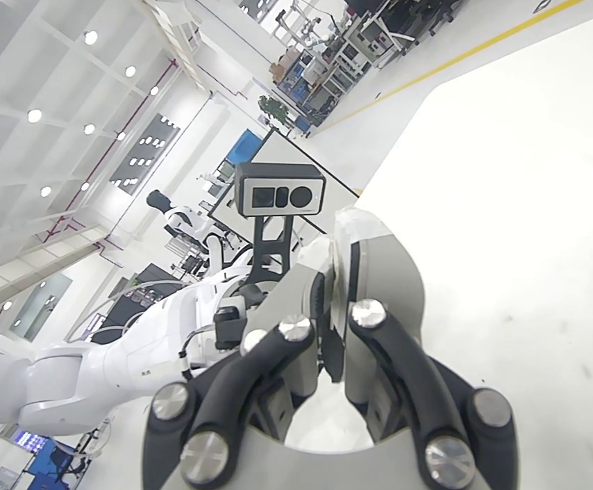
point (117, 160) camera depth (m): 5.859
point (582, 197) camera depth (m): 0.234
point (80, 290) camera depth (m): 5.607
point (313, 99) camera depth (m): 5.977
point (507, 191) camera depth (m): 0.310
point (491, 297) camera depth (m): 0.259
